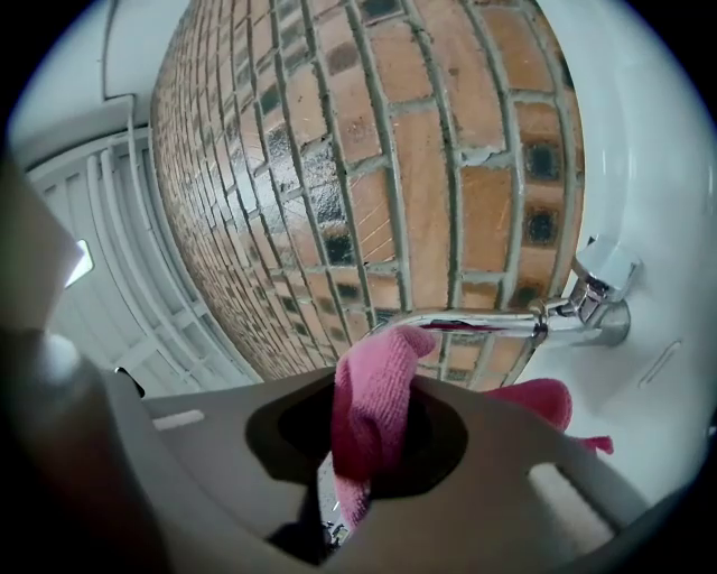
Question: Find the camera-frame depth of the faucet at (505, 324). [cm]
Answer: 11 cm.

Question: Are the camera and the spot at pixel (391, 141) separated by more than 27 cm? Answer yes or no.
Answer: No.

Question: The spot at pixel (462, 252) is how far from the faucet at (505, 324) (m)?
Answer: 0.09 m.

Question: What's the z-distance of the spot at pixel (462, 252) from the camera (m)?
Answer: 0.17 m.

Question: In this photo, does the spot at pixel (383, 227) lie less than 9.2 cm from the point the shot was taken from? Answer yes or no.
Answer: No.

